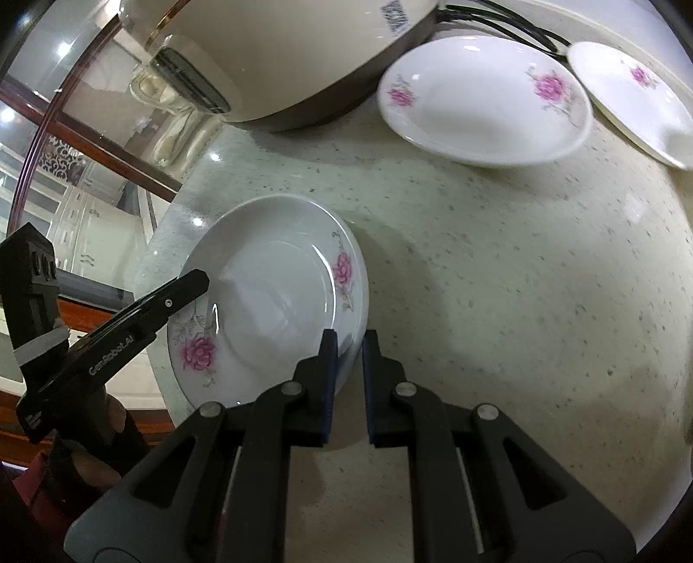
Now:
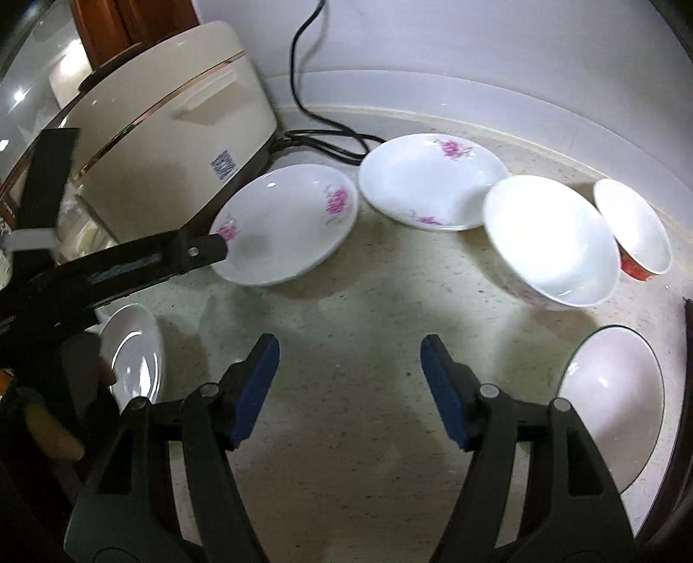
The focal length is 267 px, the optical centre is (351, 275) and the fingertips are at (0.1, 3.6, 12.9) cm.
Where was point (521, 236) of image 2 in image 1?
out of view
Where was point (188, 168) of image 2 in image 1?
[354, 4]
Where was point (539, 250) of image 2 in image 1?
out of view
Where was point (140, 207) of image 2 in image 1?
[279, 53]
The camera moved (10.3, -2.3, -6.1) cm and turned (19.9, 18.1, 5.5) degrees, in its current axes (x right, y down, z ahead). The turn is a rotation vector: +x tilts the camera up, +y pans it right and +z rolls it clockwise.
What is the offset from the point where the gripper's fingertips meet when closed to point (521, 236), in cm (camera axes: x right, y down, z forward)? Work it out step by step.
Match in image 1: out of view, so can't triangulate
Depth by eye ≈ 19.6 cm
Right of the camera ≈ 14.7 cm
Down from the camera ≈ -3.4 cm
Offset = (right, down, depth) − fingertips = (14.7, -3.4, 19.6) − (0.1, 3.6, 12.9) = (14.6, -7.0, 6.7) cm
Between the fingers? no
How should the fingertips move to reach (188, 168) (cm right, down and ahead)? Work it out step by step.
Match in image 1: (354, 4)
Lens distortion: too large to triangulate
Depth by eye ≈ 20.7 cm
Right of the camera ≈ -15.7 cm
Down from the camera ≈ -10.3 cm
Offset = (right, down, depth) − fingertips = (-15.7, -10.3, 20.7) − (0.1, 3.6, 12.9) = (-15.8, -13.9, 7.8) cm
Between the fingers? no
